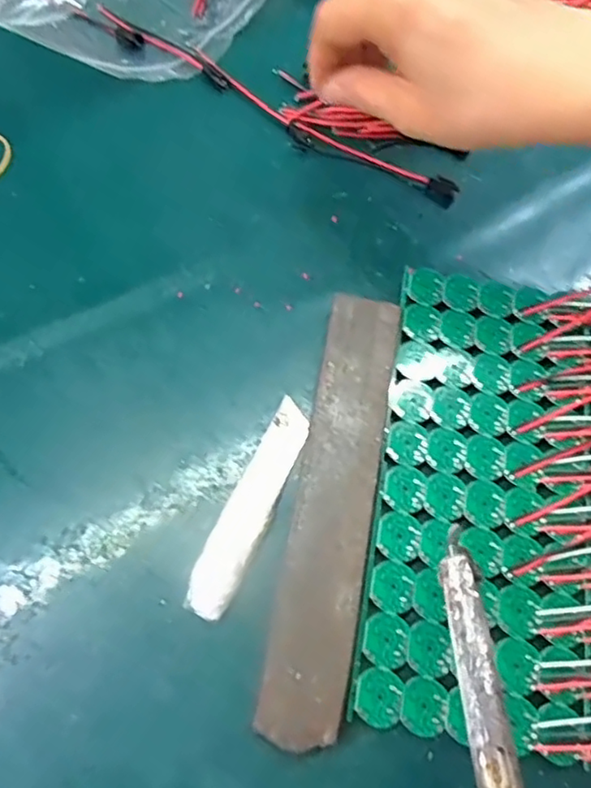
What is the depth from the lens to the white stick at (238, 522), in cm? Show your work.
Opposite edges: (297, 406), (197, 615)
Real span parallel to the image plane ≈ 10.6 cm
Span in pixels = √((297 − 197)² + (615 − 406)²) = 232 px
Focal length ≈ 610 px
Distance = focal length × real span / span in pixels = 610 × 10.6 / 232 = 27.9 cm
